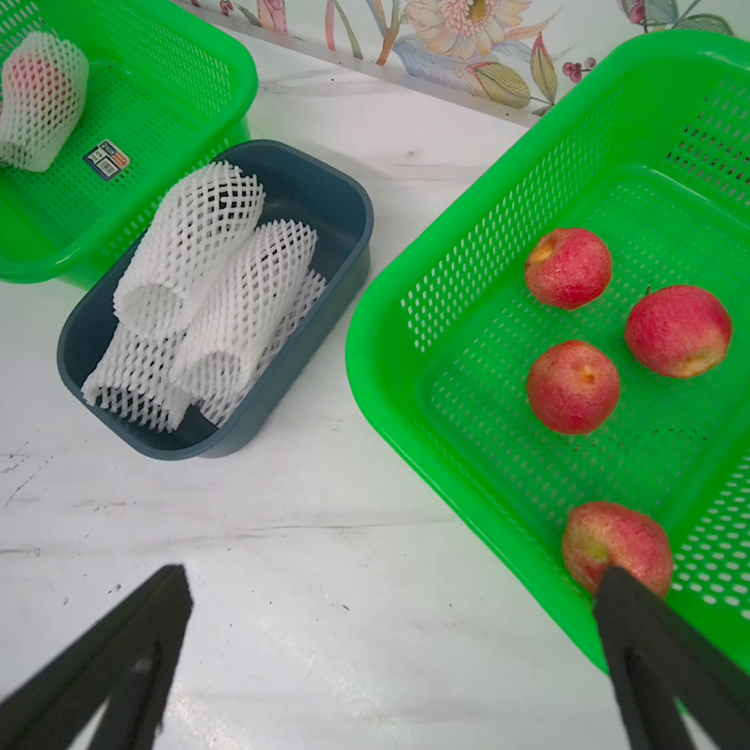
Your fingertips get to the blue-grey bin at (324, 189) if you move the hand 6.1 cm left, 4.9 cm up and 32.5 cm forward.
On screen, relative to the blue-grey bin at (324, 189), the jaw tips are lower.
